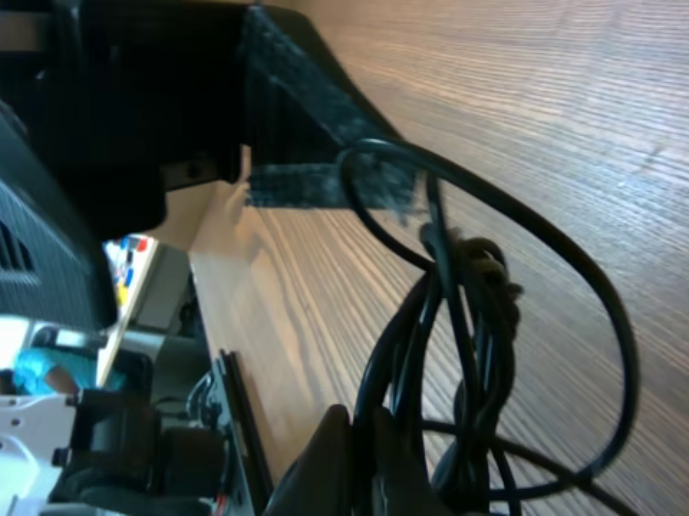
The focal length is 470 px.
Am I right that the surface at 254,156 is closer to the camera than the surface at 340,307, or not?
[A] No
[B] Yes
[B]

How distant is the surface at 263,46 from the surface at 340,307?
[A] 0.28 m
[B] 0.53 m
[A]

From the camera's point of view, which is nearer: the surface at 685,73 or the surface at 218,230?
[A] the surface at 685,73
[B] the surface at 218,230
[A]

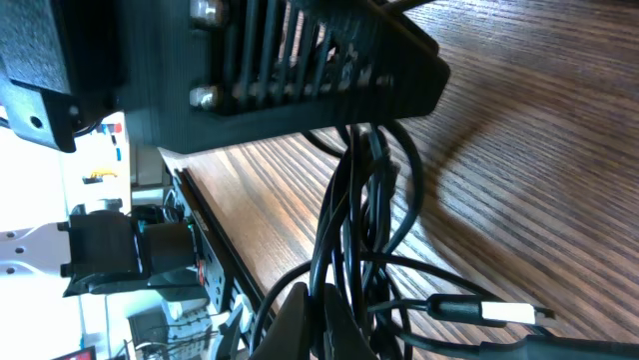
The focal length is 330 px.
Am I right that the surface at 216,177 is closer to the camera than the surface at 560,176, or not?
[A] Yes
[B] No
[B]

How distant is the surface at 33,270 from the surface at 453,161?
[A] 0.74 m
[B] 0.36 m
[B]

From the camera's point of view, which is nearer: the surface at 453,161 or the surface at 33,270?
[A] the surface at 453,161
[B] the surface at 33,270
[A]

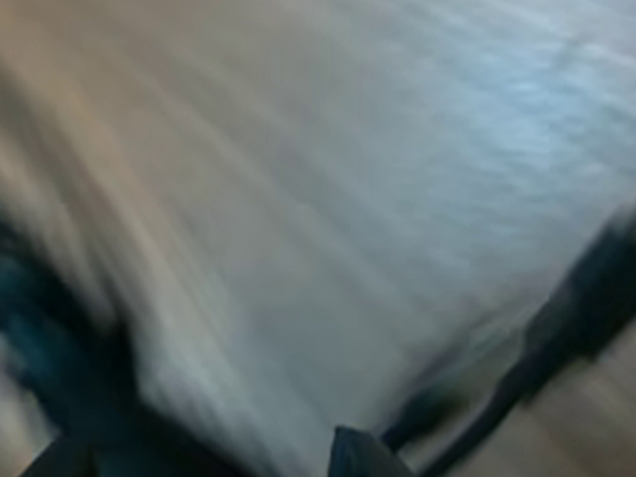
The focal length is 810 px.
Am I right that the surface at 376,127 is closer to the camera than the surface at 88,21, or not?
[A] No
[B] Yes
[B]

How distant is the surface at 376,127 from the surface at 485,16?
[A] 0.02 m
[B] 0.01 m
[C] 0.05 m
[C]

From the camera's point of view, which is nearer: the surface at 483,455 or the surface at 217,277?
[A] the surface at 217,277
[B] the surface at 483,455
[B]

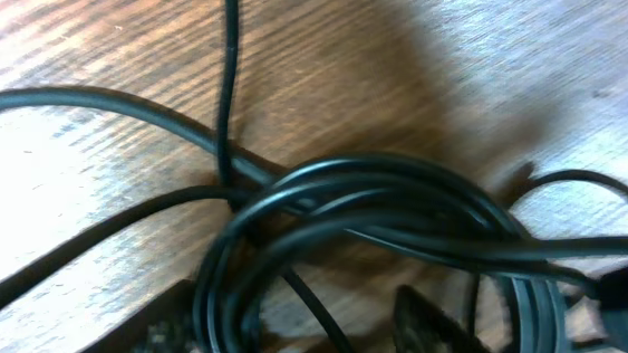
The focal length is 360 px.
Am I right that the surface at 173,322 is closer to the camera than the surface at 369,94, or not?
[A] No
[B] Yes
[B]

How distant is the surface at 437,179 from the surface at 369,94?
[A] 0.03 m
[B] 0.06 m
[A]

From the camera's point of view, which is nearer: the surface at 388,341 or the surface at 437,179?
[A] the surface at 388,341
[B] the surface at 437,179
[B]

